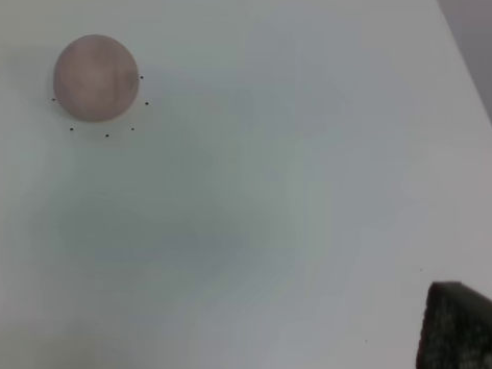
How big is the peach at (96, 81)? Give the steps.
True size: about 6.5 cm
Edges: (96, 34), (96, 121)
Size in pixels = 121 - 34 = 87 px
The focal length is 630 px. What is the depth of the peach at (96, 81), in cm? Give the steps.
Depth = focal length * true size / size in pixels = 630 * 6.5 / 87 = 47.1 cm
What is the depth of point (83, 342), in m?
0.386
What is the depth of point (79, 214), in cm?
44.5
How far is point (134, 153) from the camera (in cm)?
48.3
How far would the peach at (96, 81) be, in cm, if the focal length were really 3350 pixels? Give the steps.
Depth = focal length * true size / size in pixels = 3350 * 6.5 / 87 = 250.3 cm
